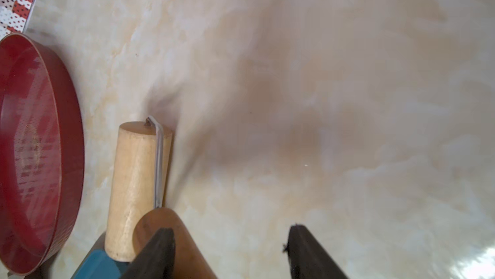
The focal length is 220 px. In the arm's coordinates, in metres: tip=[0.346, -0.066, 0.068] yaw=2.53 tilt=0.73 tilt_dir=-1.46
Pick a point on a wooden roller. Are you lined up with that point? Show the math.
Wooden roller: at (135, 187)
Where the gripper would land if lowered straight down: (274, 206)
Gap right in the image ≈ -0.093 m
Gap up in the image ≈ 0.007 m
Image right, in the arm's axes = (cos(yaw), sin(yaw)) = (cos(2.53), sin(2.53)) = (-0.819, 0.574)
Image up, in the arm's axes = (-sin(yaw), cos(yaw)) = (-0.574, -0.819)
Move = gap right × image right + gap up × image up = -0.093 × (-0.819, 0.574) + 0.007 × (-0.574, -0.819) = (0.072, -0.059) m
Target = tip + move = (0.346, -0.066) + (0.072, -0.059) = (0.418, -0.125) m
Length of the move = √(0.072² + (-0.059)²) = 0.093 m
Lined up (within 0.02 m)? 0.093 ≥ 0.02, so no
